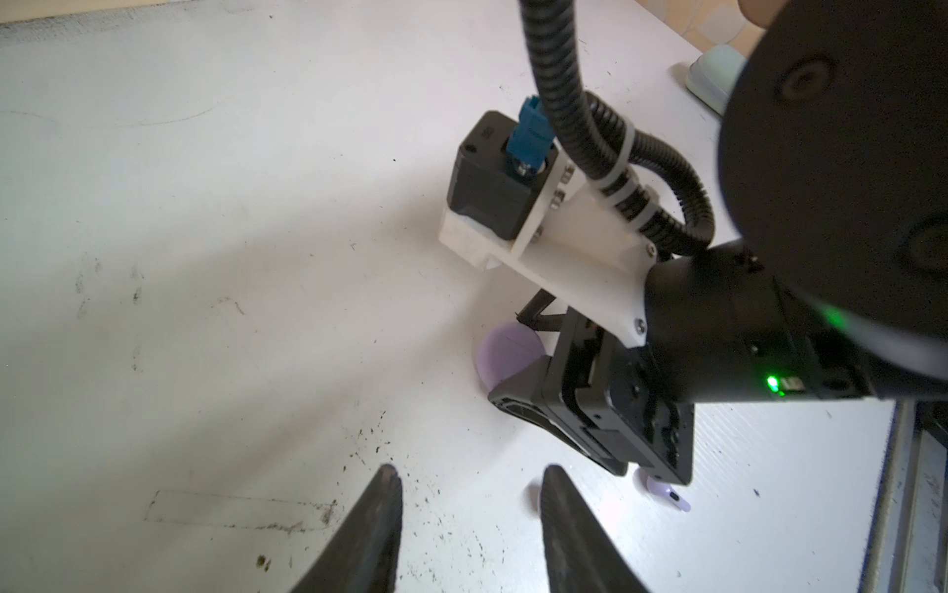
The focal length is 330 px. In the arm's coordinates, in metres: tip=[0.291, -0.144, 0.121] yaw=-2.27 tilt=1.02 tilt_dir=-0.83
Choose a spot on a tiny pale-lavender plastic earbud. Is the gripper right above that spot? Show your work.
Tiny pale-lavender plastic earbud: at (673, 497)
Going straight down, the gripper lands at: (429, 498)
Gap right in the image ≈ 0.155 m
Gap up in the image ≈ -0.001 m
Image right, in the arm's axes = (cos(yaw), sin(yaw)) = (cos(-2.27), sin(-2.27)) = (-0.644, -0.765)
Image up, in the arm's axes = (-sin(yaw), cos(yaw)) = (0.765, -0.644)
Move = gap right × image right + gap up × image up = 0.155 × (-0.644, -0.765) + (-0.001) × (0.765, -0.644) = (-0.101, -0.118) m
Target = tip + move = (0.291, -0.144) + (-0.101, -0.118) = (0.190, -0.262) m
Distance to move = √((-0.101)² + (-0.118)²) = 0.155 m
Lined up (within 0.02 m)? 0.155 ≥ 0.02, so no
